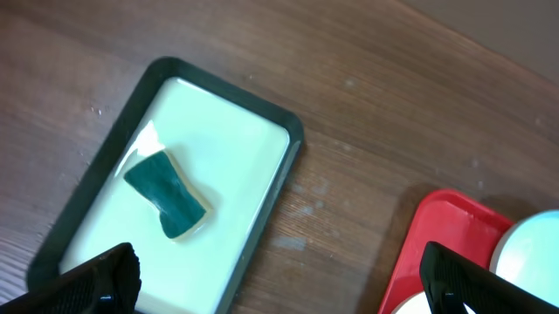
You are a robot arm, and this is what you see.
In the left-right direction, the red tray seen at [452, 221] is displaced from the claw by 22.7 cm right.
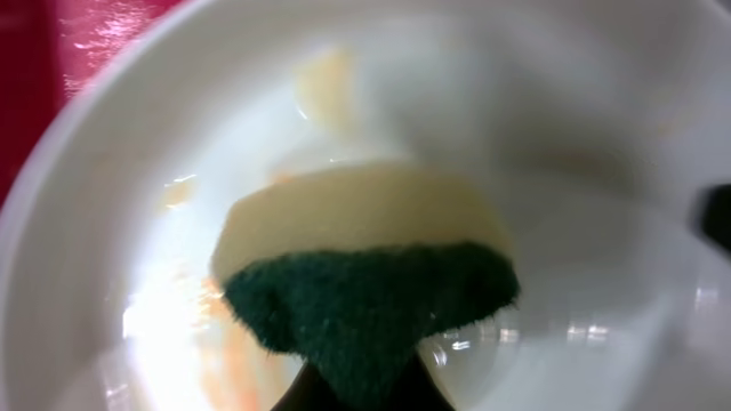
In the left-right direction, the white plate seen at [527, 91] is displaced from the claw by 3.8 cm right.
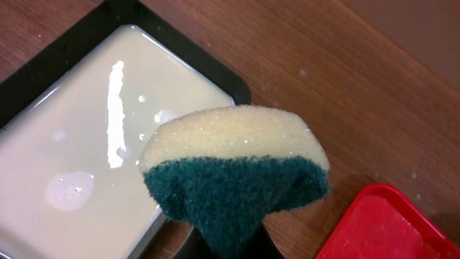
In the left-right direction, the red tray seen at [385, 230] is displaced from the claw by 19.2 cm right.
